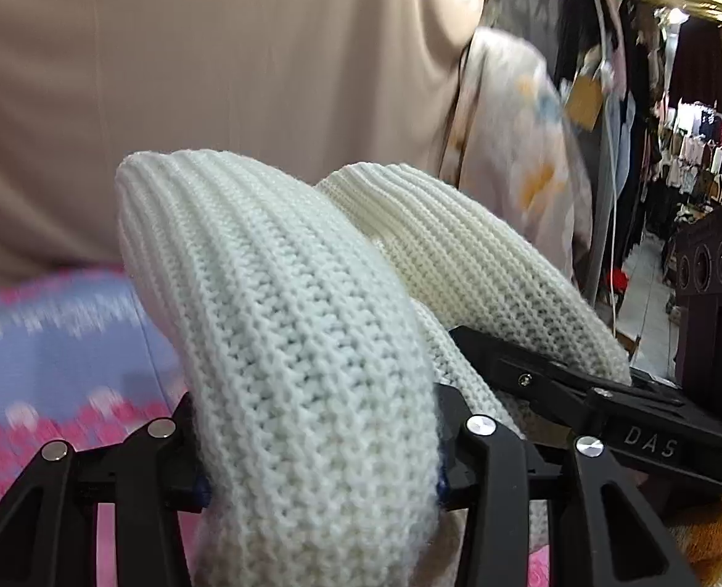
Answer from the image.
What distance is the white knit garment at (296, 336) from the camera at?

About 7.7 cm.

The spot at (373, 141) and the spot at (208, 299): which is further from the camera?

The spot at (373, 141).

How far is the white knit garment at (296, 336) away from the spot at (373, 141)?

About 62.4 cm.

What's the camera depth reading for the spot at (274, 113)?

About 50.1 cm.

